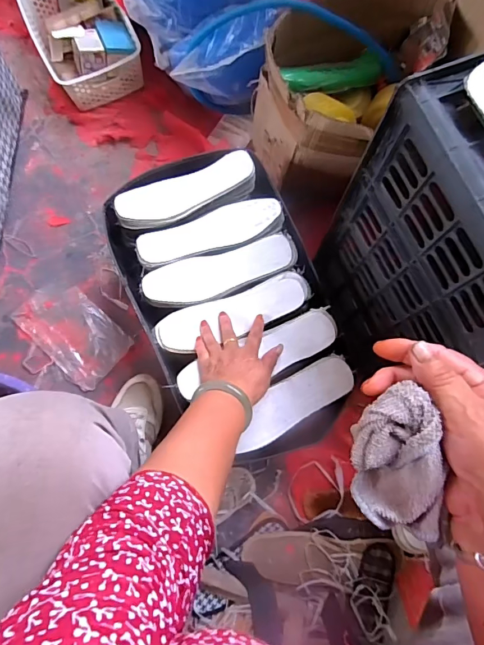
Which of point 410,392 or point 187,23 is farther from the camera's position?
point 187,23

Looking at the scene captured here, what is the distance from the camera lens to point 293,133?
0.665m

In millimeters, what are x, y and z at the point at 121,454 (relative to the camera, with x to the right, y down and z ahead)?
(-115, 125, 388)

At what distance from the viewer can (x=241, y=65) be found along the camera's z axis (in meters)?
0.798

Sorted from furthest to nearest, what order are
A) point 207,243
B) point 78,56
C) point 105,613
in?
point 78,56 > point 207,243 > point 105,613

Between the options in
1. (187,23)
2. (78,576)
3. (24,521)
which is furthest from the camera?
(187,23)

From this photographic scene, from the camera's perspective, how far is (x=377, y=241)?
0.554 meters

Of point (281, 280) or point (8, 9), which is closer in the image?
point (281, 280)

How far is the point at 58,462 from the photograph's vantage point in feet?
0.992

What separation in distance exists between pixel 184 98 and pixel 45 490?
0.857m

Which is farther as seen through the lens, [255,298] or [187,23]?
[187,23]

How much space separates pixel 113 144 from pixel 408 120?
698 mm

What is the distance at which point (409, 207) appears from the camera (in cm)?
45.6

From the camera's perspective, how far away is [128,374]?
2.521 feet

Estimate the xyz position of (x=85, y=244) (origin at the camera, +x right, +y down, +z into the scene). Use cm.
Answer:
(-31.6, -15.7, 82.4)

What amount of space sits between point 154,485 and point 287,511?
455mm

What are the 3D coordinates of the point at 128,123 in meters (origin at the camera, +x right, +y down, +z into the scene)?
(-0.251, -0.440, 0.902)

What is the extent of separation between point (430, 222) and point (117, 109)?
2.564 feet

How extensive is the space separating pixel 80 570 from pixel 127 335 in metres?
0.561

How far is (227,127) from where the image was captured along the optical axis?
0.910 m

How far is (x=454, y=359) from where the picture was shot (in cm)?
27.9

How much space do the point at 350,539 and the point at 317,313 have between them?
40.8 cm

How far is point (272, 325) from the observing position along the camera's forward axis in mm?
607
